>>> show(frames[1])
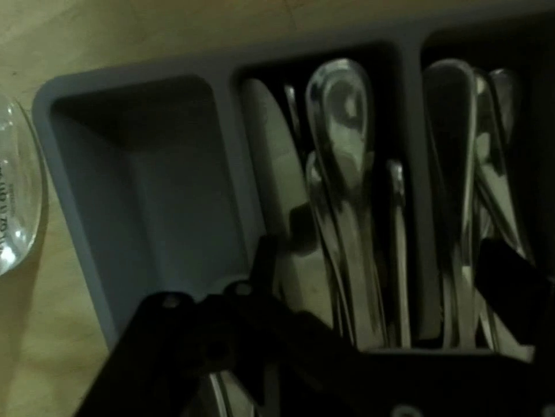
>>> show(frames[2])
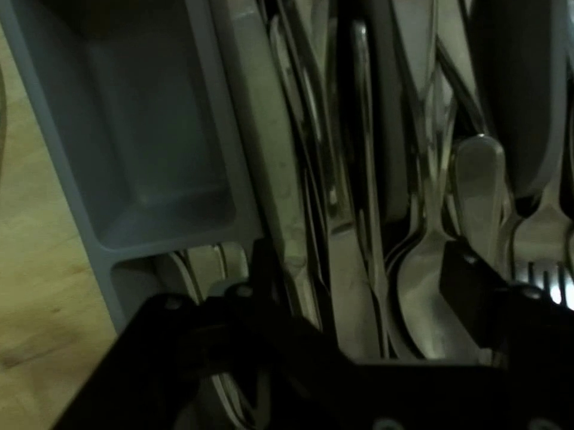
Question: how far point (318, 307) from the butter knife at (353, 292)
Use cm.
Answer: ~1.9 cm

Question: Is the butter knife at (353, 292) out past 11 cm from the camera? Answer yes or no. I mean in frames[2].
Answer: Yes

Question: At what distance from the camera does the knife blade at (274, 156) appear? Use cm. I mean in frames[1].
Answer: ~15.6 cm

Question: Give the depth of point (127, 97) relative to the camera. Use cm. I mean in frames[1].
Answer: ~16.3 cm

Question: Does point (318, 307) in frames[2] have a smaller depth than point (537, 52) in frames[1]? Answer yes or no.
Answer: No

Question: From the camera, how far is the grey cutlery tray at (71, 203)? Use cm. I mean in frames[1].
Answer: ~16.2 cm

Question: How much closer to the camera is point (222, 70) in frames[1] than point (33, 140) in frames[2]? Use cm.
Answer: 6.5 cm

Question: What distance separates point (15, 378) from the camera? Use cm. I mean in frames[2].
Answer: ~25.1 cm

